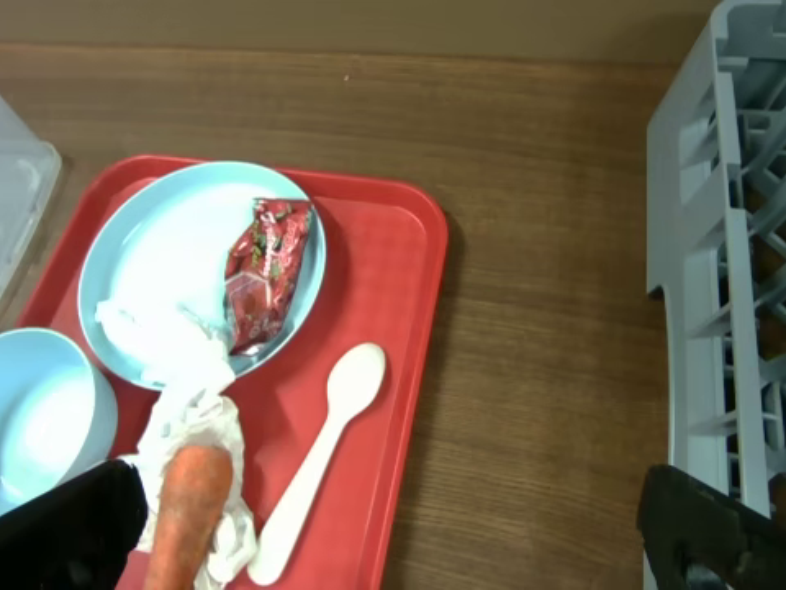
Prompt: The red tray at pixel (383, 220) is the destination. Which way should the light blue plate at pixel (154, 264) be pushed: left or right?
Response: right

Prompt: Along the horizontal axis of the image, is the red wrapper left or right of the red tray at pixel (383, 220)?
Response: left

